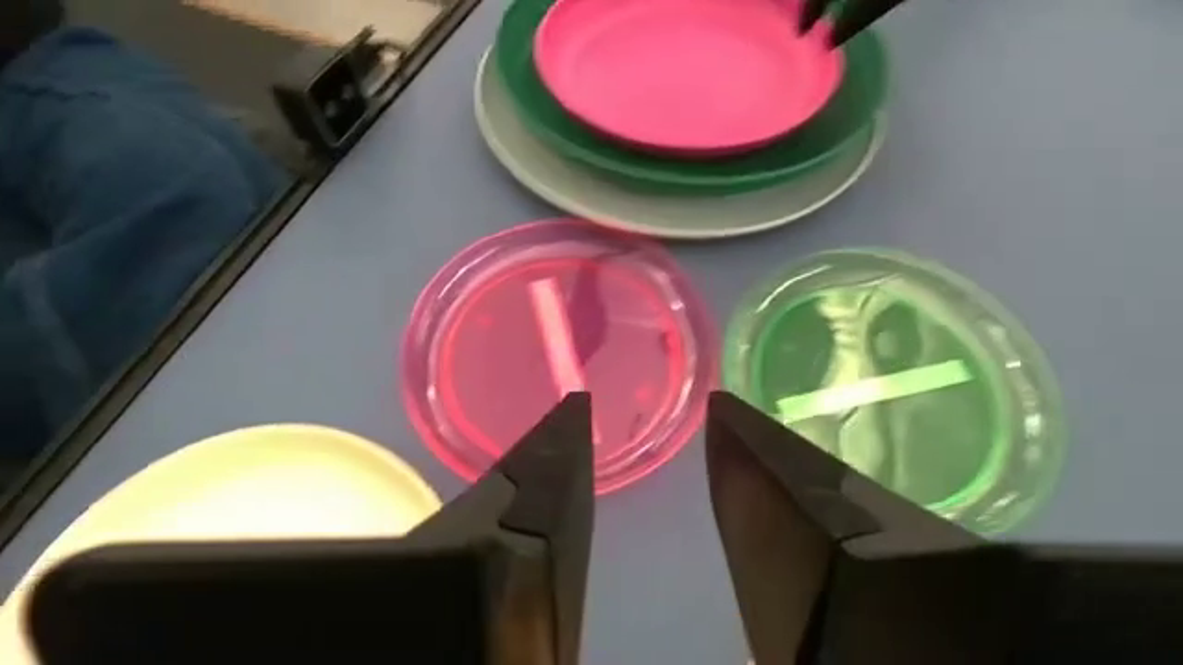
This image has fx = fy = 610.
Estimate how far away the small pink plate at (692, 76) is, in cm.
37.1
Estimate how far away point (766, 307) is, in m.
0.32
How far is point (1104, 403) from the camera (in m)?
0.29
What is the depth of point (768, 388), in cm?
29.7
